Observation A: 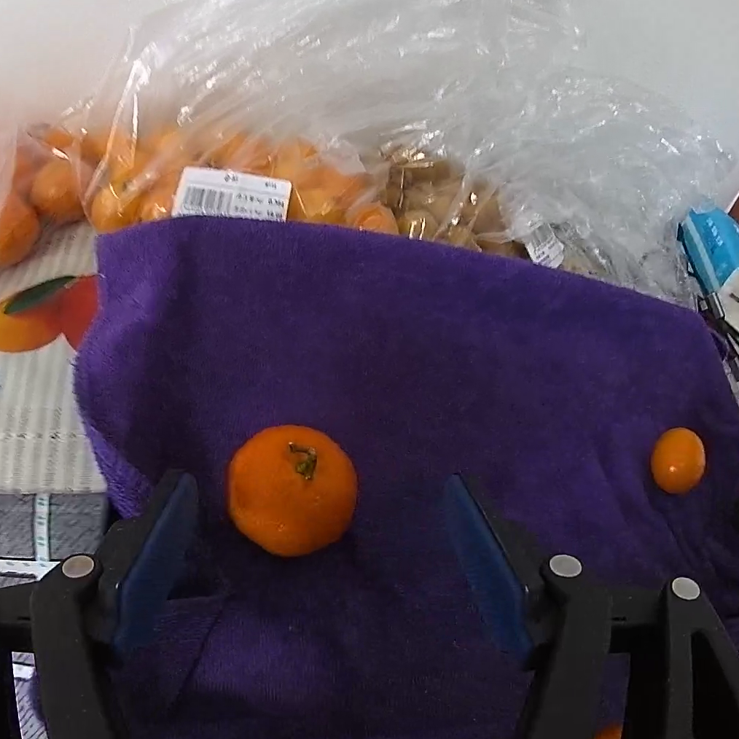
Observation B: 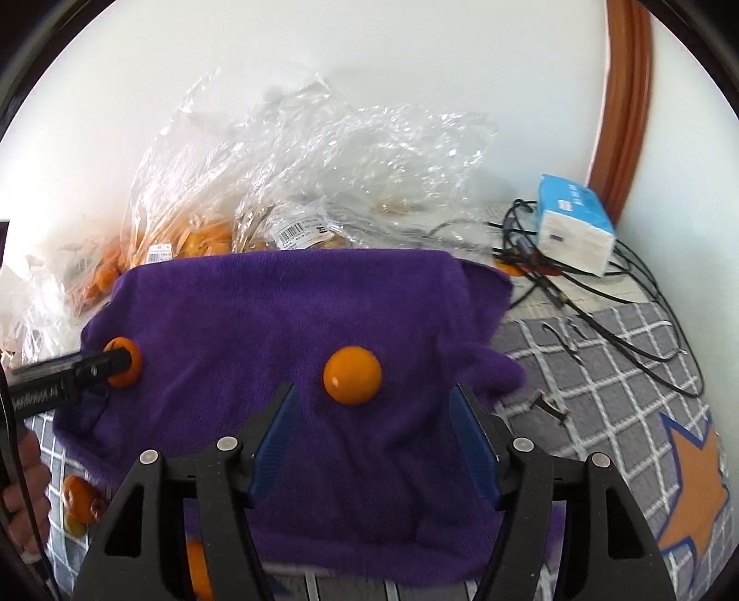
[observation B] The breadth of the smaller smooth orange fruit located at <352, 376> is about 35 mm.
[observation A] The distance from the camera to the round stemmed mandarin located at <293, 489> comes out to 126 mm.
